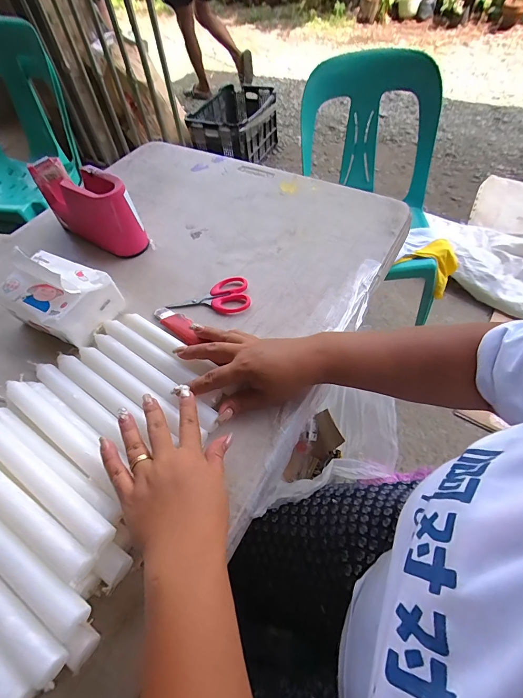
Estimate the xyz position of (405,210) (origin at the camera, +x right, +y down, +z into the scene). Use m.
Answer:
(0.233, -0.224, 0.555)

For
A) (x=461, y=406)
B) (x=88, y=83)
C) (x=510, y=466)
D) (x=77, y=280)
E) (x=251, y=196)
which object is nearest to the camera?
(x=510, y=466)

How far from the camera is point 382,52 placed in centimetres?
86.2

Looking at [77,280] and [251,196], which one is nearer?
[77,280]

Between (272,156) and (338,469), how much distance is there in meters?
2.152

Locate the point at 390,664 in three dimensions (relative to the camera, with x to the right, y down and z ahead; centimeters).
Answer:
(6.9, 17.0, 18.5)

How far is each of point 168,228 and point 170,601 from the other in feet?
1.708

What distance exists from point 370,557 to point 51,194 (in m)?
0.682

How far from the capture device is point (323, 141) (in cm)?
226.5

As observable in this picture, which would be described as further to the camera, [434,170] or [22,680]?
[434,170]

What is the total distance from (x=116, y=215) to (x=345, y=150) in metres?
0.942

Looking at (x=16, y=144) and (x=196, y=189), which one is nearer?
(x=196, y=189)

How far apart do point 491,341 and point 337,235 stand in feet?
0.968

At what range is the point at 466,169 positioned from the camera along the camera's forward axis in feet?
6.566

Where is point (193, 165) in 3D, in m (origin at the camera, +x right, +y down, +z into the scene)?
(-0.135, -0.368, 0.685)

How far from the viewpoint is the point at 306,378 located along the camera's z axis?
34.8 cm

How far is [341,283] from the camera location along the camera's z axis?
0.473 metres

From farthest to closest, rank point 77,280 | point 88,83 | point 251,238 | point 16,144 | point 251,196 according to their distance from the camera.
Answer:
point 88,83
point 16,144
point 251,196
point 251,238
point 77,280

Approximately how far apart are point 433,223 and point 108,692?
199.2 cm

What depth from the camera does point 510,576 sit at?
0.524 ft

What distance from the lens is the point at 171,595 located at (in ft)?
0.720

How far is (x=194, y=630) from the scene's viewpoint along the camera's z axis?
211mm

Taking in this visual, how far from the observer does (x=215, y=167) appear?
0.675 metres
